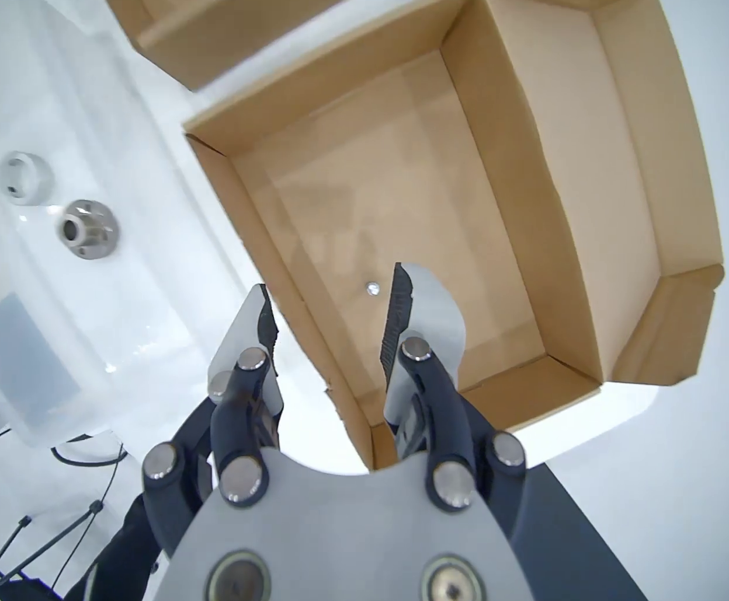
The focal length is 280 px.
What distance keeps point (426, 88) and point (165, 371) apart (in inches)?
14.69

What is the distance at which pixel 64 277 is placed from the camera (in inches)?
10.11

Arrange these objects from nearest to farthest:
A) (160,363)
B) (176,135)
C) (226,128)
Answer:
(226,128) → (176,135) → (160,363)

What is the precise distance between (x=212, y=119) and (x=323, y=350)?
200 millimetres

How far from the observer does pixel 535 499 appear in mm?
824

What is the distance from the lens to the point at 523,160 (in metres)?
0.208

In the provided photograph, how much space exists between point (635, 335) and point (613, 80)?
0.855 feet

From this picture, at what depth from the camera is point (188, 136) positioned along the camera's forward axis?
17.6cm

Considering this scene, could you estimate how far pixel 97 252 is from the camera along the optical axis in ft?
0.808

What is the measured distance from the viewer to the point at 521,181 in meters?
0.221

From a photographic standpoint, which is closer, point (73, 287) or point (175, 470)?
point (175, 470)

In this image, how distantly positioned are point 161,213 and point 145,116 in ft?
0.277

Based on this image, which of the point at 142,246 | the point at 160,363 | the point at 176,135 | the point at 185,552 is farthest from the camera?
the point at 160,363

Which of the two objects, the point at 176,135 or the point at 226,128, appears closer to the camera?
the point at 226,128

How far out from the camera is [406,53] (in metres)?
0.210

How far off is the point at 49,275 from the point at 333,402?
0.311 metres

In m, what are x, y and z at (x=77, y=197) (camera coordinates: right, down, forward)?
(-0.271, -0.096, 0.239)

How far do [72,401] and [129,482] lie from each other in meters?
1.232

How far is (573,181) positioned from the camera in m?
0.209

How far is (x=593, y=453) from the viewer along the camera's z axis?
4.232 ft

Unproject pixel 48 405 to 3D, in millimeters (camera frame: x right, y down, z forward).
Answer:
(-363, 122, 291)

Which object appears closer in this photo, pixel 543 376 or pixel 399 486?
pixel 399 486

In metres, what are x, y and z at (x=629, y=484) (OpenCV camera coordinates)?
(1.328, 0.927, 1.359)
